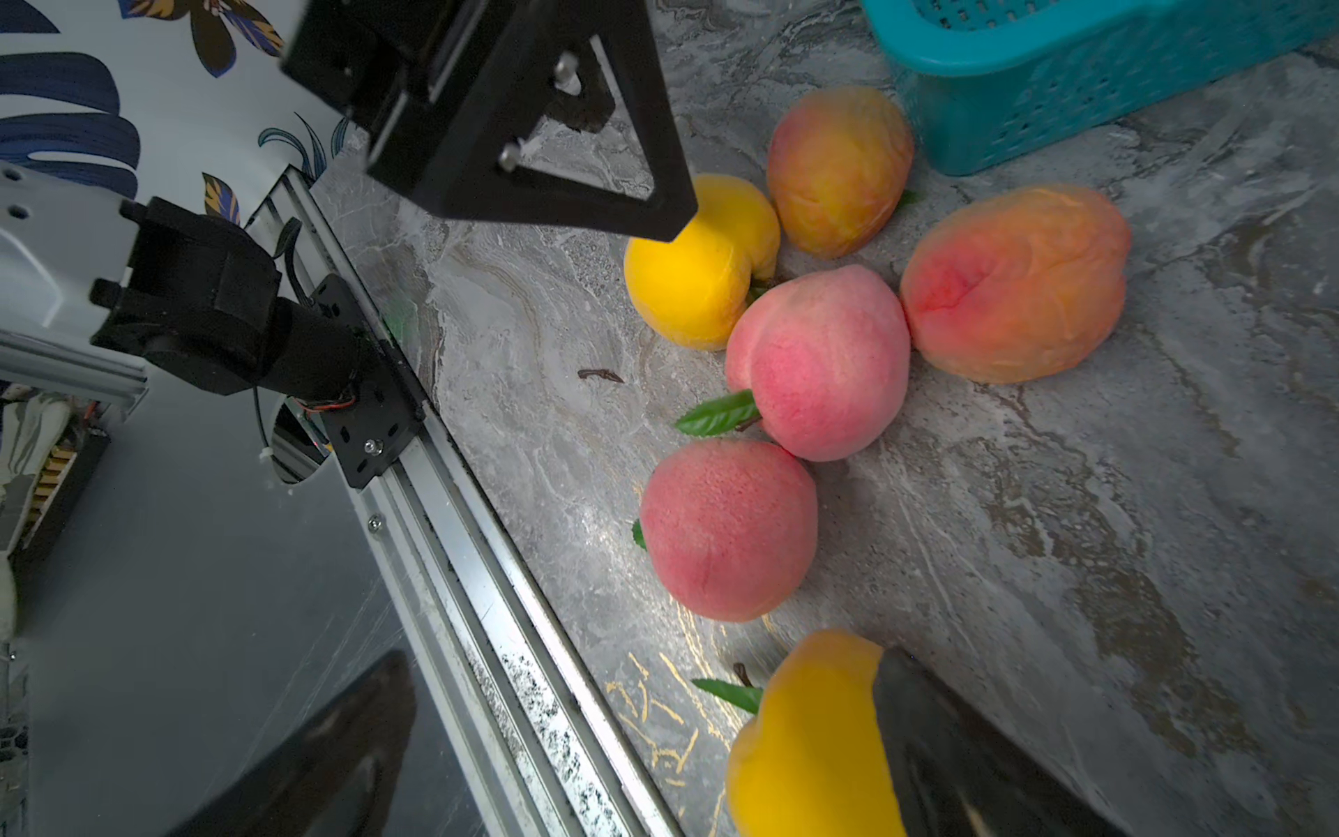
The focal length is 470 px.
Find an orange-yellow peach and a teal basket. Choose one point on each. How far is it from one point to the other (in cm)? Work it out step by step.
Orange-yellow peach: at (1015, 271), depth ~ 16.0 cm
Teal basket: at (1062, 79), depth ~ 17.7 cm
Offset in the image plane ~ 7.8 cm
Depth offset = 17.7 - 16.0 = 1.7 cm
Straight-line distance = sqrt(offset in the image plane**2 + depth offset**2) = sqrt(7.8**2 + 1.7**2) = 8.0 cm
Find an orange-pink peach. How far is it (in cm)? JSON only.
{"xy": [732, 495], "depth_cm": 17.9}
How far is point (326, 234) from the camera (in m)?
0.47
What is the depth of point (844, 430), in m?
0.18
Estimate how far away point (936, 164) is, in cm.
23.6
